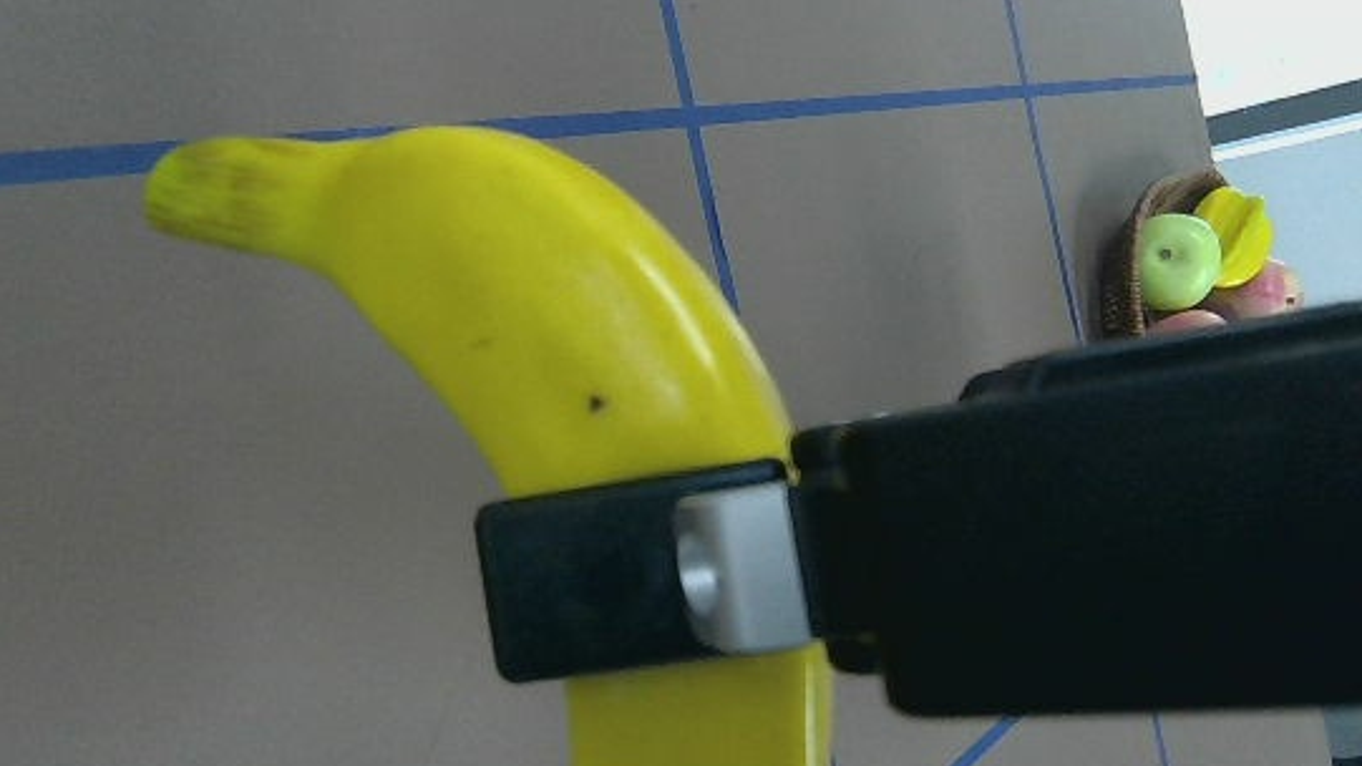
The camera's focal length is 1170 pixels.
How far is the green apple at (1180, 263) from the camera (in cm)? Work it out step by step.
Physical span ≈ 7.3 cm
Endpoints: (1180, 215), (1180, 308)
Span in pixels = 308 - 215 = 93 px
Distance from the camera = focal length · physical span / span in pixels = 1170 · 7.3 / 93 = 91.8 cm
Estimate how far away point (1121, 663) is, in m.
0.096
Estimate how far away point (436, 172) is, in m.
0.158
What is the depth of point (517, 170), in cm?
15.8
